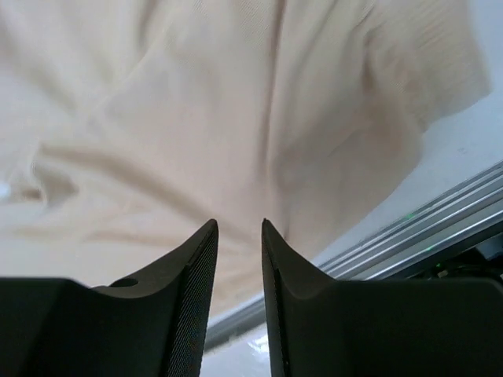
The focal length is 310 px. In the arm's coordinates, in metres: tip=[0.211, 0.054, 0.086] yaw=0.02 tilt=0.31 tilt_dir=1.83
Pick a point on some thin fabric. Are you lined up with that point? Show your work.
Thin fabric: at (159, 117)
Spot straight below the gripper: (251, 155)
Error right in the picture: about -0.060 m
Error up in the picture: about 0.026 m
Picture right, in the arm's axes = (cos(yaw), sin(yaw)) = (cos(0.02), sin(0.02)) = (1.000, 0.020)
Picture up, in the arm's axes = (-sin(yaw), cos(yaw)) = (-0.020, 1.000)
Move = error right * picture right + error up * picture up = -0.060 * (1.000, 0.020) + 0.026 * (-0.020, 1.000) = (-0.061, 0.025) m
Target = tip + move = (0.211, 0.054) + (-0.061, 0.025) = (0.150, 0.079) m
Distance to move = sqrt((-0.061)^2 + 0.025^2) = 0.066 m
Lined up (within 0.02 m)? 0.066 >= 0.02, so no
